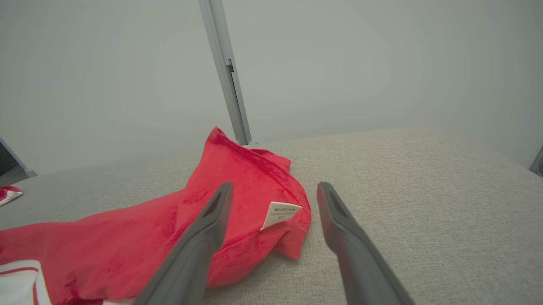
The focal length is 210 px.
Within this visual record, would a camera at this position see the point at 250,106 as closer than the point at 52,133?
Yes

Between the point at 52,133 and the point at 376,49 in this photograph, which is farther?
the point at 52,133

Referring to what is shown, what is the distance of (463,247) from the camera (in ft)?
0.61

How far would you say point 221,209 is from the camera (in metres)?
0.09

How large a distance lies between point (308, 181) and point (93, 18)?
2.555 feet

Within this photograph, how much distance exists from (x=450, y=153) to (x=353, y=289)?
14.06 inches

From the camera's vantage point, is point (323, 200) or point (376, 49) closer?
point (323, 200)

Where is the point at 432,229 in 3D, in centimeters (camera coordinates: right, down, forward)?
(16.0, 6.0, 20.5)

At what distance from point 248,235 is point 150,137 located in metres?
0.77

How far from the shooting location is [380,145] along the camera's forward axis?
360mm

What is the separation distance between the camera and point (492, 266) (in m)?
0.17

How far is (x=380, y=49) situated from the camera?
0.57m

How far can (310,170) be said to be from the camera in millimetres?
314

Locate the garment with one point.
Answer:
(237, 199)

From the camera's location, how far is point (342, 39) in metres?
0.56

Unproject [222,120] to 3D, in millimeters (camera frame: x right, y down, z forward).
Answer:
(-170, -171, 728)

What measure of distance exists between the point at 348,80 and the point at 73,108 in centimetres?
95.0

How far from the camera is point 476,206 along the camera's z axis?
22.3cm
